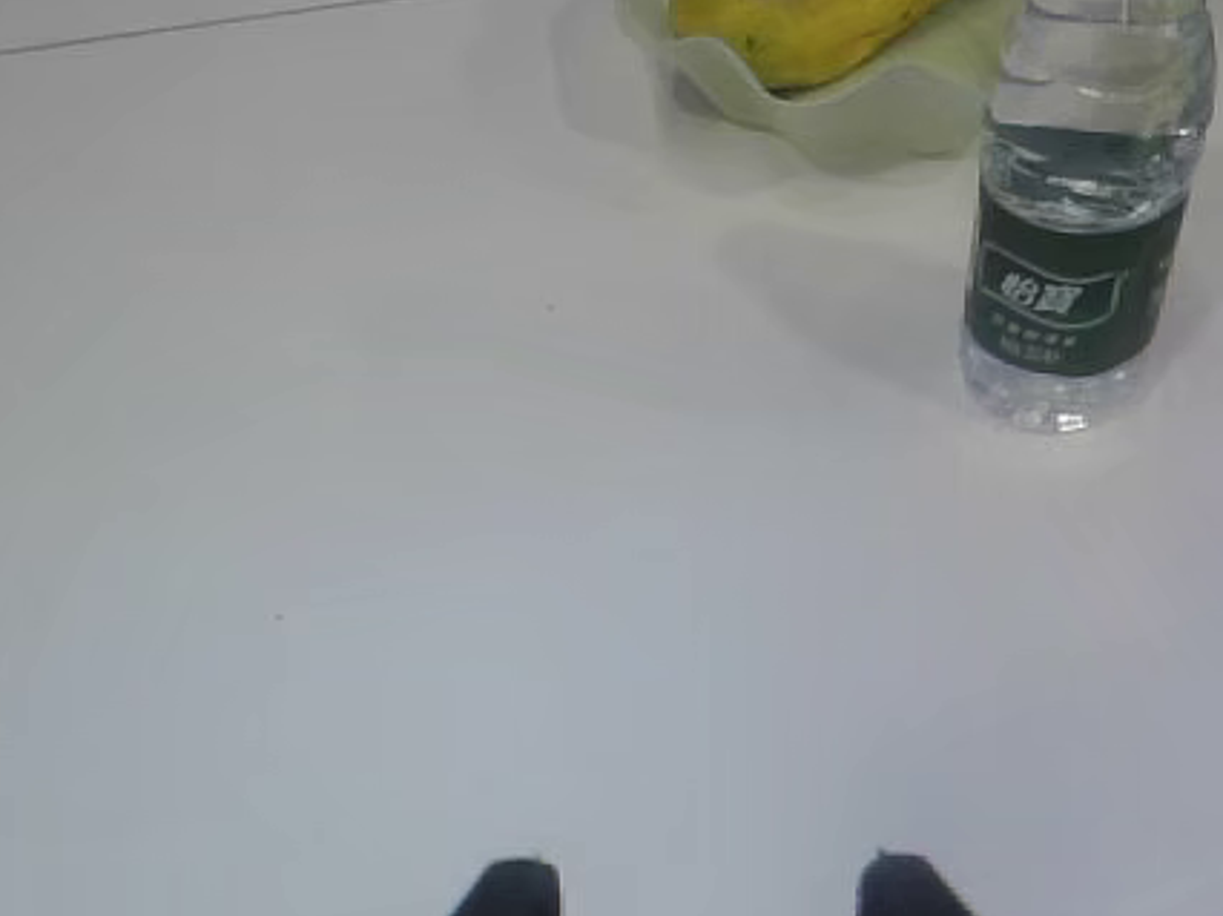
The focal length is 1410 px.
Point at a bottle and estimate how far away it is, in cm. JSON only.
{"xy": [1086, 199], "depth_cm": 38.7}
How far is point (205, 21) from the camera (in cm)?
64.8
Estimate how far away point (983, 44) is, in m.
0.588
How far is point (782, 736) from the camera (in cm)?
39.1
